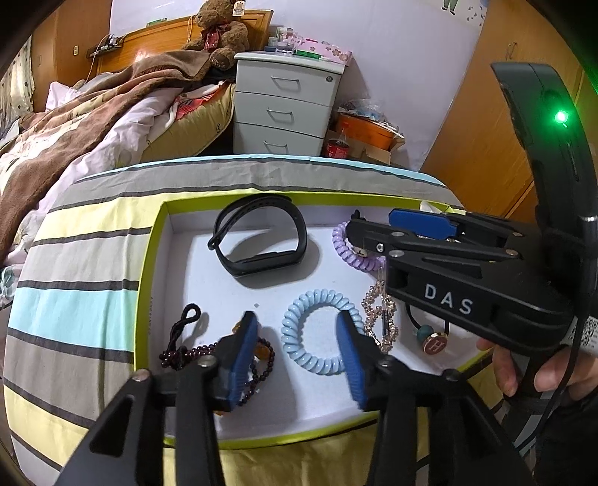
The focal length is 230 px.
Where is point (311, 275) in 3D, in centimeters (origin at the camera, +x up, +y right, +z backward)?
(-1.3, 1.1, -16.3)

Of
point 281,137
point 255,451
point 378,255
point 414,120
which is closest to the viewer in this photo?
point 255,451

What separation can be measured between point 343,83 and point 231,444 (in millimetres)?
1346

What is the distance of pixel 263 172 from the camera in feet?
0.750

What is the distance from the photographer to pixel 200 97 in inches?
25.20

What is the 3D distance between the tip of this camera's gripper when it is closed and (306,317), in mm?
16

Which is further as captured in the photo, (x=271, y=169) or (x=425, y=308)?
(x=271, y=169)

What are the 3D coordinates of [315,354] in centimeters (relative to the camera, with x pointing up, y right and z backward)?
(-5.9, 1.2, -13.0)

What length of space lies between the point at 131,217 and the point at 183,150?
583 millimetres

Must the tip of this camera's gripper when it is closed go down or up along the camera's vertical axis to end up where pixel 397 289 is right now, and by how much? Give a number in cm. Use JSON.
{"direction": "up", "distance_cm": 2.2}

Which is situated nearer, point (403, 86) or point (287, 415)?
point (287, 415)

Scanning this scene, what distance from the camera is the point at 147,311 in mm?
104

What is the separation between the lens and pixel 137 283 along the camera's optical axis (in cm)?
13.4

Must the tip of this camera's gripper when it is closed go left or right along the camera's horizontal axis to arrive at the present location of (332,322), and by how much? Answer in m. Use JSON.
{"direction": "right", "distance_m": 0.024}

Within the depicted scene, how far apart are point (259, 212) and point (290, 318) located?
82 mm

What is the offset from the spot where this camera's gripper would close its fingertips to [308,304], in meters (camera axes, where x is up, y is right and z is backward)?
(0.005, 0.009, -0.015)

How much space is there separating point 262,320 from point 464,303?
0.364 ft

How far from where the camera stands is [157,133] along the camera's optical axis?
0.491 meters

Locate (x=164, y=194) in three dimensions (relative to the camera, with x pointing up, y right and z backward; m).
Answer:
(0.060, -0.125, -0.188)

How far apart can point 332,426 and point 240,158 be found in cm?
25.7

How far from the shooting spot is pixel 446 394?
5.4cm

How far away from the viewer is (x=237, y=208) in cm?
15.1

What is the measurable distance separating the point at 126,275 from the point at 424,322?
22.8 centimetres

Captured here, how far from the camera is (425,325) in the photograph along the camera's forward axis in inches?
5.60

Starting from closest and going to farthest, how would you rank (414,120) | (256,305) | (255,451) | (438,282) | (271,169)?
1. (438,282)
2. (255,451)
3. (256,305)
4. (271,169)
5. (414,120)

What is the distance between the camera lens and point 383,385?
6.6cm

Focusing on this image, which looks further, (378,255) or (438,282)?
(378,255)
